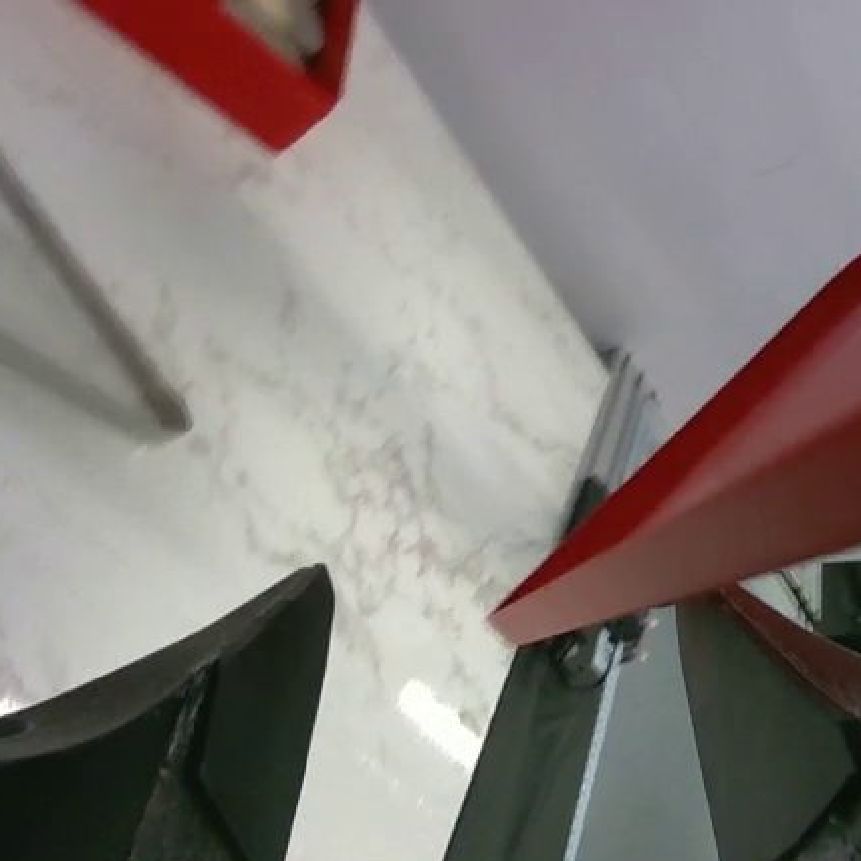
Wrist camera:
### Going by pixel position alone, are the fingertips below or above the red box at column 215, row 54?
below

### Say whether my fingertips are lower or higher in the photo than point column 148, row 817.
higher

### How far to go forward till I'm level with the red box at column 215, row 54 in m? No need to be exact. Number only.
0.41

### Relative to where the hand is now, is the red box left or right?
left

